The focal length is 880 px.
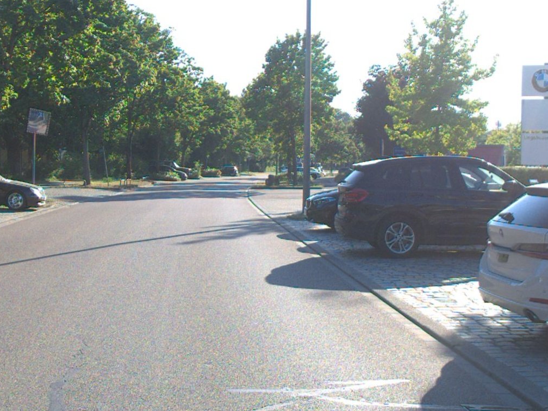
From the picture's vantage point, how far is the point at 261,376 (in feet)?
21.7

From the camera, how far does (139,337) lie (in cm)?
792

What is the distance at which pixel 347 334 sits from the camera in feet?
27.6

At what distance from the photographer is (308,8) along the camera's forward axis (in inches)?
1042

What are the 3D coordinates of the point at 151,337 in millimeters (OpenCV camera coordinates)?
(-1110, 1142, 7931)

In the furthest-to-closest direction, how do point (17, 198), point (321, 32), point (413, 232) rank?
1. point (321, 32)
2. point (17, 198)
3. point (413, 232)

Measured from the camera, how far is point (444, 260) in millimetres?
14441

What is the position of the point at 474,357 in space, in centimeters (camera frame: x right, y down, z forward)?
(166, 121, 753)

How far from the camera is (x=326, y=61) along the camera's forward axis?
6300 centimetres

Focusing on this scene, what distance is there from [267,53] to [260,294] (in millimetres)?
54499

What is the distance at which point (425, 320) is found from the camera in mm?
9115

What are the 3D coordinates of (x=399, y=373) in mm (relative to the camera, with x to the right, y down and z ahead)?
(959, 1223, 6878)

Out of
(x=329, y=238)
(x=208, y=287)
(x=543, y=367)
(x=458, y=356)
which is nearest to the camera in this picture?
(x=543, y=367)

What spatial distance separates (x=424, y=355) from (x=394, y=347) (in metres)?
0.34

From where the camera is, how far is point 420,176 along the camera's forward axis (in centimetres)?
1527

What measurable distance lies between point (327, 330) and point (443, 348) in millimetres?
1158

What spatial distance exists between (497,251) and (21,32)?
2743 centimetres

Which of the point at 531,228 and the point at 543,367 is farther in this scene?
the point at 531,228

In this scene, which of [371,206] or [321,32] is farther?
[321,32]

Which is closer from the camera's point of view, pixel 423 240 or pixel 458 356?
pixel 458 356

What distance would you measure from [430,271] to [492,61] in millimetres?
30133

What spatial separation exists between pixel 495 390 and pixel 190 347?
255 cm

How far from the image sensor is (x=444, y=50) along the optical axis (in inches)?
1575
